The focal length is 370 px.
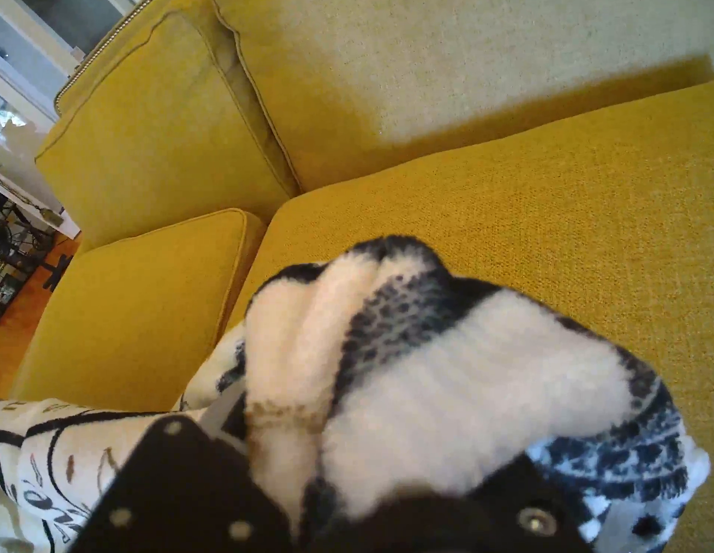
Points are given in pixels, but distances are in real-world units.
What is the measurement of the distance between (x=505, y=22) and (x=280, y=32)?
258 mm

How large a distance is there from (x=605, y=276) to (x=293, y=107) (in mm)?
414

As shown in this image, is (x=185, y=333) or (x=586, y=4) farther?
(x=185, y=333)

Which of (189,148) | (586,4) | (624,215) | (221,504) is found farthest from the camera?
(189,148)

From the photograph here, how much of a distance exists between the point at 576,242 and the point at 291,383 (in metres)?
0.232

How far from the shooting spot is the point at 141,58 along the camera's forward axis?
0.471 m

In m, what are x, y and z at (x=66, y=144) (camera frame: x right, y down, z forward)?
(-0.584, -0.266, 0.619)

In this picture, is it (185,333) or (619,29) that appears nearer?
(619,29)

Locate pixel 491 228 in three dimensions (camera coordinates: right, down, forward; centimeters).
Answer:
(10.5, -3.7, 28.1)

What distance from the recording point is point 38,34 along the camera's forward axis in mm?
1256

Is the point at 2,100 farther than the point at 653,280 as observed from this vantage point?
Yes

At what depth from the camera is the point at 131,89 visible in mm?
495

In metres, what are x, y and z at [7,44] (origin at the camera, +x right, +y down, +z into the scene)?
(-2.651, -1.771, 1.951)

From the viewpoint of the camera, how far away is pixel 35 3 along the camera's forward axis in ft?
4.303

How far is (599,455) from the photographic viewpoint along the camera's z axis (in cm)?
7.6

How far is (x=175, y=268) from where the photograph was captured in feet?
1.606

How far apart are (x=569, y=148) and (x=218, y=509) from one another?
1.108 ft

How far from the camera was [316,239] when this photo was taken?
15.32 inches

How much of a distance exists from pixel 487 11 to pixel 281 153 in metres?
0.346

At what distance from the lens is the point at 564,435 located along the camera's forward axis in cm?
7.6

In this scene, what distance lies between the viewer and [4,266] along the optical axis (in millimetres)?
3356

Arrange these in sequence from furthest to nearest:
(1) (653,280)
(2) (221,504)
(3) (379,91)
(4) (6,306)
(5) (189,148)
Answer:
1. (4) (6,306)
2. (5) (189,148)
3. (3) (379,91)
4. (1) (653,280)
5. (2) (221,504)

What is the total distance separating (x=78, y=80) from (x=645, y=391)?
110.3 centimetres
